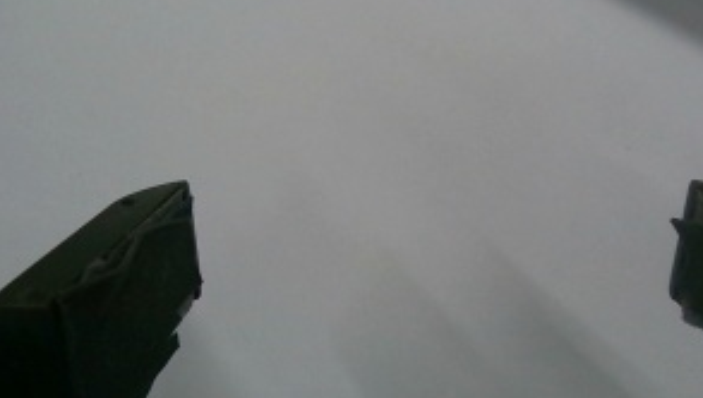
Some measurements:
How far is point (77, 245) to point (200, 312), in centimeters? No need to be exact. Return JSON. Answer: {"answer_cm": 7}
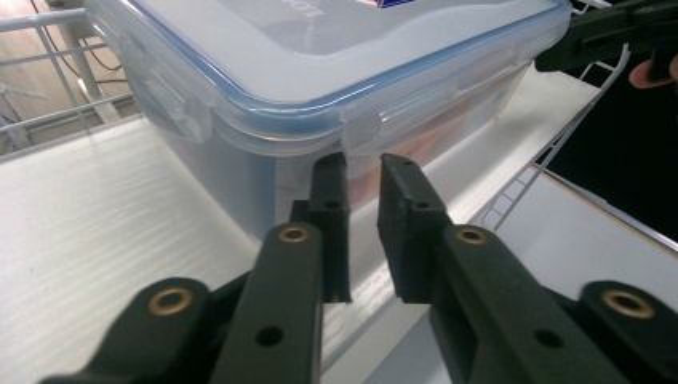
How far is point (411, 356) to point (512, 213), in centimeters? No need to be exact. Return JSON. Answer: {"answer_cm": 24}
